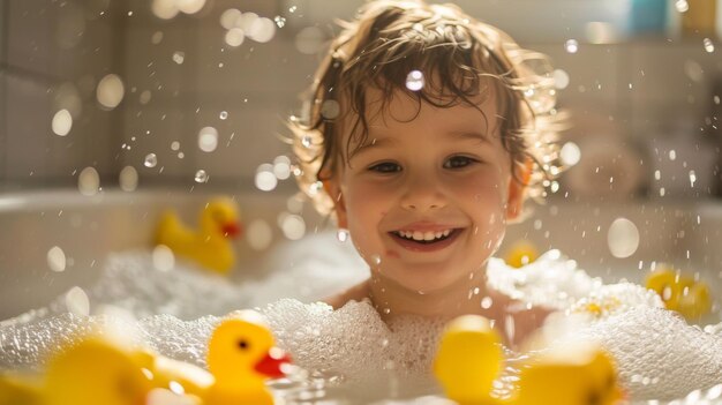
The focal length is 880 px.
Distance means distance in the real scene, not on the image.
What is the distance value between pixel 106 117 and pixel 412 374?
1.49 metres

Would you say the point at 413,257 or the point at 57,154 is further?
the point at 57,154

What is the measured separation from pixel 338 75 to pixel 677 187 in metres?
1.39

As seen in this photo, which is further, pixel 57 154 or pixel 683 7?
pixel 683 7

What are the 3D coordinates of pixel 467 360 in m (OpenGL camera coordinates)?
(0.09, -0.14, -0.77)

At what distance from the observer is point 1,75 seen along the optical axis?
1.73 m

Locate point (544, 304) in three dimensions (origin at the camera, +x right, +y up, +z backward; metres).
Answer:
(0.30, -0.16, -1.43)

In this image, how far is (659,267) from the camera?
1.96 meters

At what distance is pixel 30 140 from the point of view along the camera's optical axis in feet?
6.15

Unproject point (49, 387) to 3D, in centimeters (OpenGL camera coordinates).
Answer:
(-25, -15, -71)

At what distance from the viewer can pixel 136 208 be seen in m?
2.04

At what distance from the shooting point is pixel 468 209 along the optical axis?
121 centimetres

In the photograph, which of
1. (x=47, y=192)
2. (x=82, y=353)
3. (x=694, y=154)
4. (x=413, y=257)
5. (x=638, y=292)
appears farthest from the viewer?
(x=694, y=154)

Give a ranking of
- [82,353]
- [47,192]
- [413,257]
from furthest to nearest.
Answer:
[47,192] > [413,257] > [82,353]

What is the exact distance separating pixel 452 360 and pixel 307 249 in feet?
4.83

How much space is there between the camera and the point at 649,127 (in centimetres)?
247

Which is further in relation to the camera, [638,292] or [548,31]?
[548,31]

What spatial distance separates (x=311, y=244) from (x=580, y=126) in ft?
2.67

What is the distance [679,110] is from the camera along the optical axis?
97.7 inches

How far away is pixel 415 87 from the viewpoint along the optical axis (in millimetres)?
1197

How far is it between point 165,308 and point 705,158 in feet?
4.87

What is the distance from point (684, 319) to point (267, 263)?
3.90 feet

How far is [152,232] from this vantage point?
2061 millimetres
